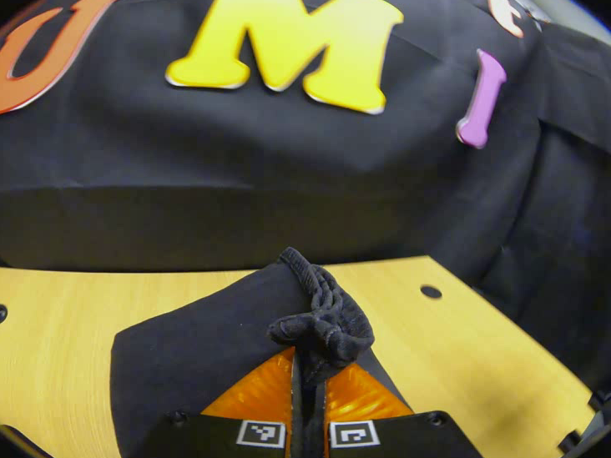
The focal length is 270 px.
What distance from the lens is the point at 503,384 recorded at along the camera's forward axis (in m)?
0.30

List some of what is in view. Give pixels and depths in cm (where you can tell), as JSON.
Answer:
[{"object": "light wooden table", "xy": [33, 337]}, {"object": "dark jeans", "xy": [184, 349]}, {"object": "black cloth wall", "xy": [250, 170], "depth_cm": 36.2}]

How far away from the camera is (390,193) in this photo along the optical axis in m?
0.49

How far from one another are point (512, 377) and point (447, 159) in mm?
538

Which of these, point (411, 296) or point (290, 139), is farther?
point (411, 296)

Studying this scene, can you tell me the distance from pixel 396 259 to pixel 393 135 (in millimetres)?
357

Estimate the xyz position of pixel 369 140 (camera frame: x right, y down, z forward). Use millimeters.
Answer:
(103, -167, 410)

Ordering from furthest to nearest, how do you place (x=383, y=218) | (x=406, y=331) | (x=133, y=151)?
(x=383, y=218), (x=406, y=331), (x=133, y=151)

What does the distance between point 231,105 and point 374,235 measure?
396mm

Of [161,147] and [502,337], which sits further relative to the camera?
[502,337]

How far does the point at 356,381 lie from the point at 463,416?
1.131 ft

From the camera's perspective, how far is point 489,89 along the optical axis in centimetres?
44.2

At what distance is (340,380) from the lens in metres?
0.09

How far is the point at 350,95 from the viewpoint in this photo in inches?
14.26

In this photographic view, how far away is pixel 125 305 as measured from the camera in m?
0.31

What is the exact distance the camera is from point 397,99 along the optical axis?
394 millimetres

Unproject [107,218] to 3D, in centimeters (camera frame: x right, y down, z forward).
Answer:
(-28.4, -2.2, 30.7)

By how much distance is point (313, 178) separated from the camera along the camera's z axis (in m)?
0.41
